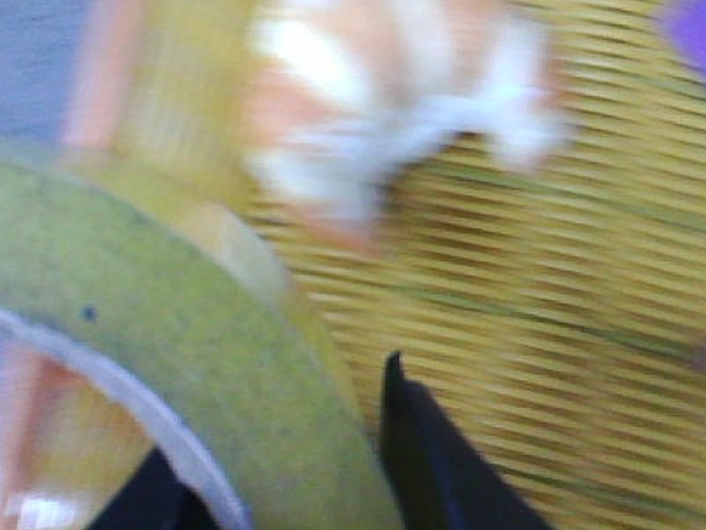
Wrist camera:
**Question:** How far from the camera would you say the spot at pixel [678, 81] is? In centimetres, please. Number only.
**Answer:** 29.8

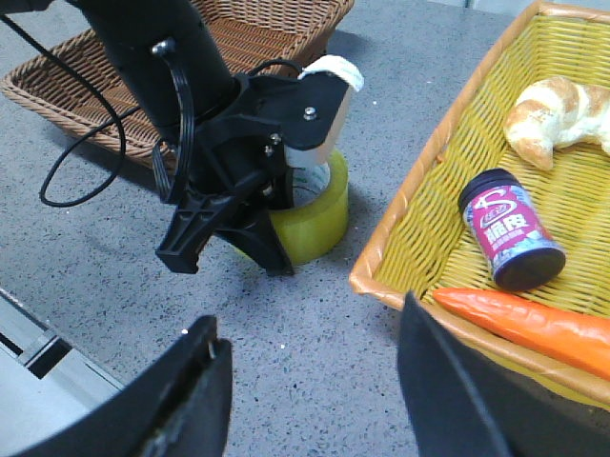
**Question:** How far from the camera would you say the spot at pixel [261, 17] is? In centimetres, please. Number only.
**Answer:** 62.9

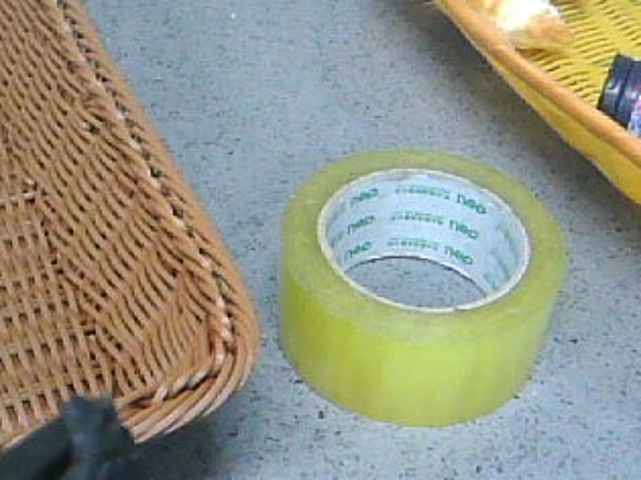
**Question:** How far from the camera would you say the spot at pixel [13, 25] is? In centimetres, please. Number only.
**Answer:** 47.3

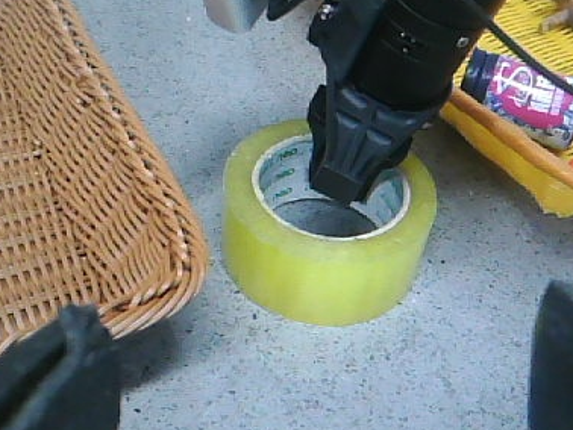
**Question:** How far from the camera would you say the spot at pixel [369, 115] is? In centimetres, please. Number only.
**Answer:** 33.8

